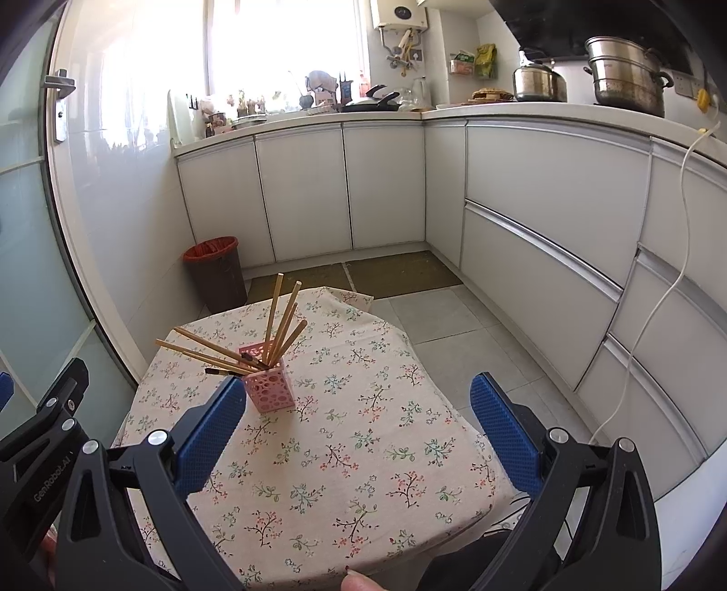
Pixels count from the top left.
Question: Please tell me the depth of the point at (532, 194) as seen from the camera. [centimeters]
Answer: 63.9 cm

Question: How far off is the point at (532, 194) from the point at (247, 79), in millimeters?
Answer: 1826 mm

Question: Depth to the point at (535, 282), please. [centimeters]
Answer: 71.3 cm

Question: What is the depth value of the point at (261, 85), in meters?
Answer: 1.356 m

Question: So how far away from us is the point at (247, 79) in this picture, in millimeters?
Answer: 1317 mm

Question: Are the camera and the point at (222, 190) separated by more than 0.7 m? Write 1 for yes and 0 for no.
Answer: 1

